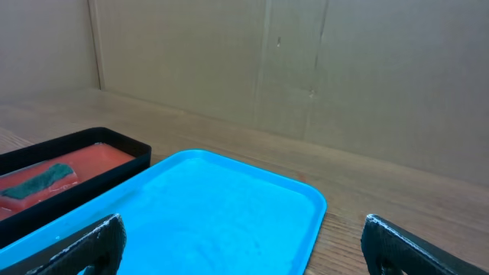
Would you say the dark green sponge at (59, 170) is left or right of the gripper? Left.
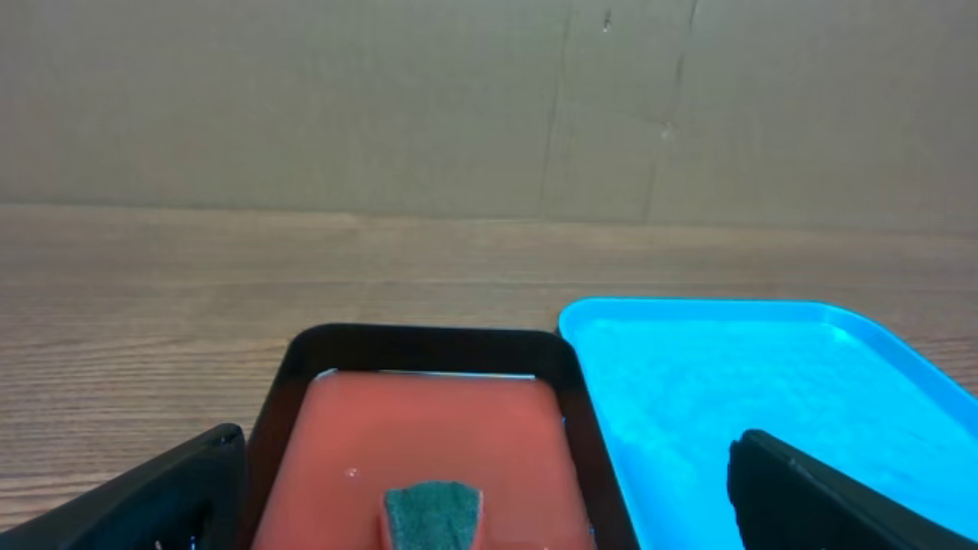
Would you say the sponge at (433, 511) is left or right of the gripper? Left.
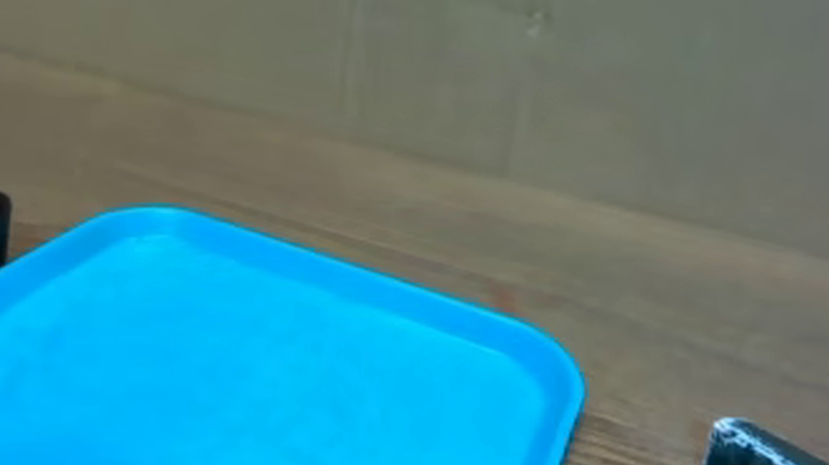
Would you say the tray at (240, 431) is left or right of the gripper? Left.
